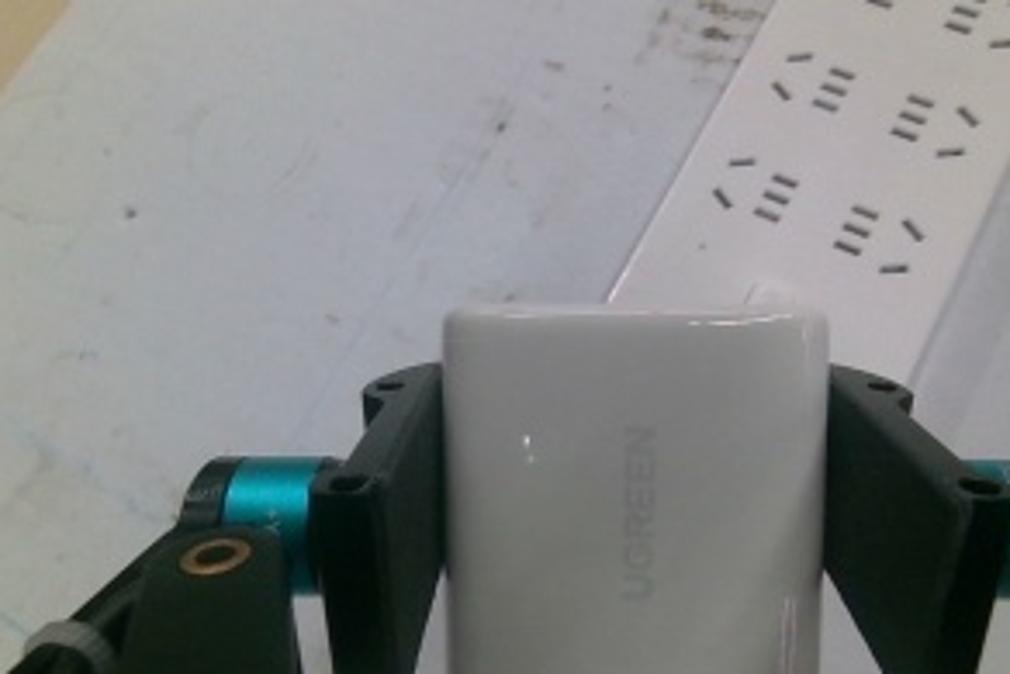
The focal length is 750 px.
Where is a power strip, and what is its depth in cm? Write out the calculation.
Position in the image: (831, 191)
Edges: (723, 93), (983, 214)
Apparent size = sqrt((983 - 723)^2 + (214 - 93)^2) = 287 px
Physical size: about 8.6 cm
Distance from the camera = focal length * physical size / apparent size = 750 * 8.6 / 287 = 22.5 cm
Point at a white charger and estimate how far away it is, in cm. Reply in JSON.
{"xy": [634, 419], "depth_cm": 9.1}
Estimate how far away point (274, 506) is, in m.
0.083
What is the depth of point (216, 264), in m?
0.280
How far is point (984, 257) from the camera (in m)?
0.241
